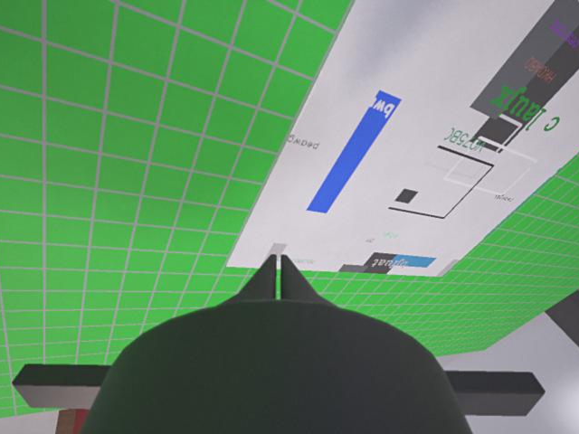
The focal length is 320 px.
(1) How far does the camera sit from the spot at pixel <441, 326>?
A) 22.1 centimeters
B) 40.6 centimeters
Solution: B)
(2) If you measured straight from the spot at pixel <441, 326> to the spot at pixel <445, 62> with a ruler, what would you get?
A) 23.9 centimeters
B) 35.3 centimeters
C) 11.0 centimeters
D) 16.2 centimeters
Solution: B)
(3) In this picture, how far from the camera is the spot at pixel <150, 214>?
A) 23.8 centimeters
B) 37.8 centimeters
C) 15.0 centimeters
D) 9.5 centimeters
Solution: C)
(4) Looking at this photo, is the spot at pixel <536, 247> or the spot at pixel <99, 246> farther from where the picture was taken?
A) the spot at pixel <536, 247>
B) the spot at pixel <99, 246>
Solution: A)
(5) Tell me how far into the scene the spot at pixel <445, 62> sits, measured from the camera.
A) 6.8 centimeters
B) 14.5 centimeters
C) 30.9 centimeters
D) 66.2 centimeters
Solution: B)
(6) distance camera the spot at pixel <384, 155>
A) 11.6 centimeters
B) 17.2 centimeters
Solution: B)
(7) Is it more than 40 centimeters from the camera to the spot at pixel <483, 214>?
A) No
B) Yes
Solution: A)
